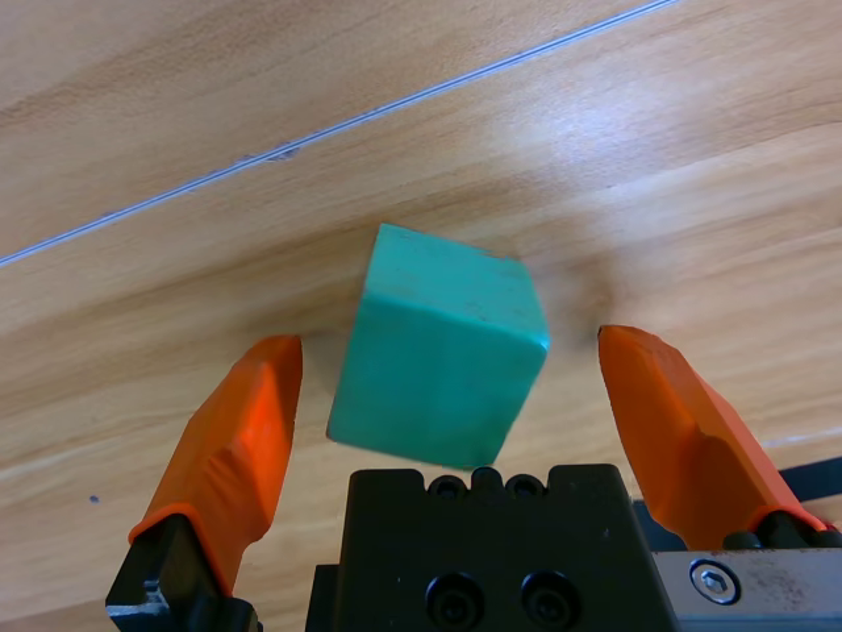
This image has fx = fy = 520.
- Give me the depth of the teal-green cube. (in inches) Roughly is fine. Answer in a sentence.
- The depth of the teal-green cube is 4 inches.
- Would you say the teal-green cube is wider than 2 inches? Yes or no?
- No.
